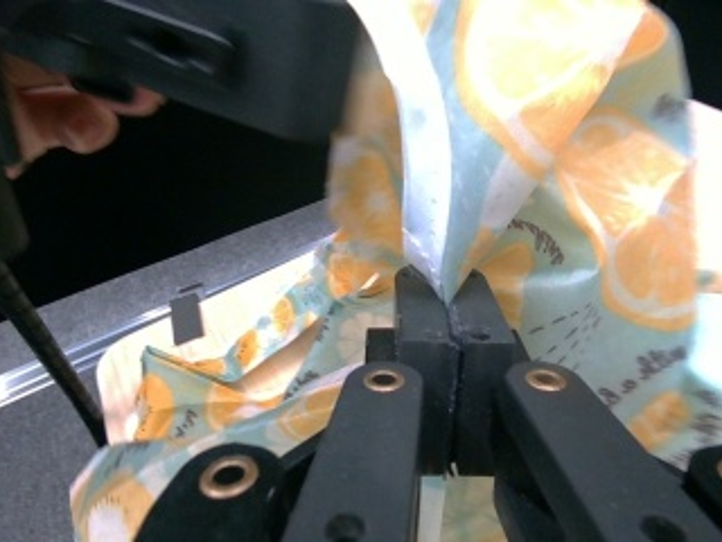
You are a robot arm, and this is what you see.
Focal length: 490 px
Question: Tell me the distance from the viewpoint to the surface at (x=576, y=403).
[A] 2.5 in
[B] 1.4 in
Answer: A

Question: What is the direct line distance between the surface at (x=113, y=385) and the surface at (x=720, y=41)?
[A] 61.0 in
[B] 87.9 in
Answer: A

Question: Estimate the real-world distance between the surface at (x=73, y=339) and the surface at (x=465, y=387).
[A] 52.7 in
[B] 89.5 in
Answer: A

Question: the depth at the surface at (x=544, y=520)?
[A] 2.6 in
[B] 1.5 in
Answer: A

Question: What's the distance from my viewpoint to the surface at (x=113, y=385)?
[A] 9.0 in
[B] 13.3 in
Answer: B

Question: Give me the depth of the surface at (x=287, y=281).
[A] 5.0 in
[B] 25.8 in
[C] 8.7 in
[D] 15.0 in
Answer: D

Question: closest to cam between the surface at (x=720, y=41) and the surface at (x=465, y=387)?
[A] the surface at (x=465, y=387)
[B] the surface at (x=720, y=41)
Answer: A

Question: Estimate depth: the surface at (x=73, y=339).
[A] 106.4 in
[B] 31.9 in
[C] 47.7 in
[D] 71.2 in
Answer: C

